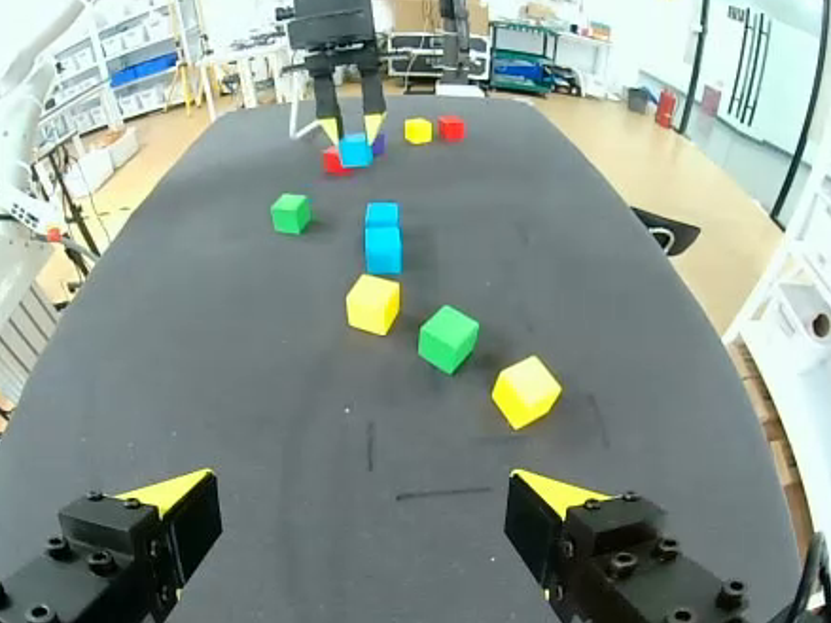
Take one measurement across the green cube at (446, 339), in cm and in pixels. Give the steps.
Actual size ≈ 4.0 cm
Edges: (431, 362), (463, 315)
Size in the image = sqrt((463 - 431)^2 + (362 - 315)^2) = 57 px
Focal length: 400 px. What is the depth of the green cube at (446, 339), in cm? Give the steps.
Distance = focal length * actual size / size in the image = 400 * 4.0 / 57 = 28.1 cm
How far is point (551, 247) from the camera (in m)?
0.38
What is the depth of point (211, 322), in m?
0.32
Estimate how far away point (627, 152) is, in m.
2.47
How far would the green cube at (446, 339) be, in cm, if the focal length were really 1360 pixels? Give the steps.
Distance = focal length * actual size / size in the image = 1360 * 4.0 / 57 = 95.4 cm
